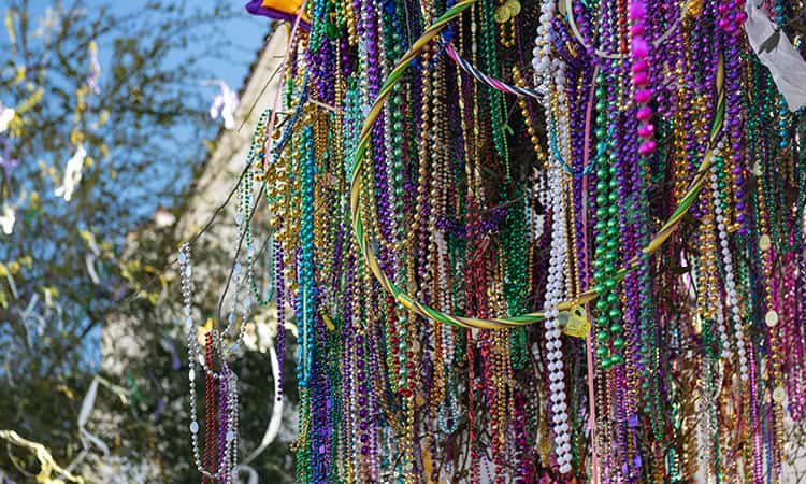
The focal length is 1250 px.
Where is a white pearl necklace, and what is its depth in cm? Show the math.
Location: (728, 274)
Edge pixels: (717, 143), (743, 380)
Size in pixels = sqrt((743 - 717)**2 + (380 - 143)**2) = 238 px
Physical size ~ 30.0 cm
Depth = focal length * physical size / size in pixels = 1250 * 30.0 / 238 = 157.6 cm
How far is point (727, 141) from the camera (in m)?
1.514
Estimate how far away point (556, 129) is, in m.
1.584
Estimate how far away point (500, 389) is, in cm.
188.2
